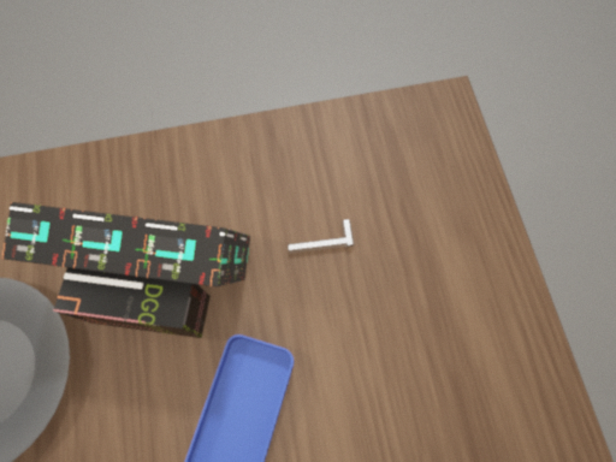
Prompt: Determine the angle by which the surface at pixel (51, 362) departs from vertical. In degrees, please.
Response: 70 deg

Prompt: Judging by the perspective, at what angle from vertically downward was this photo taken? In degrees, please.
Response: 20 deg

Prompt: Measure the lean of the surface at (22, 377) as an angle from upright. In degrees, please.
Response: 90 deg

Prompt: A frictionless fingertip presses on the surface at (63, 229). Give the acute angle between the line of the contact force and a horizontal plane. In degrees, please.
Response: 74 deg

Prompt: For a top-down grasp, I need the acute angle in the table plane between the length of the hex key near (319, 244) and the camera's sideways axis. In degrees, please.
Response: 7 deg

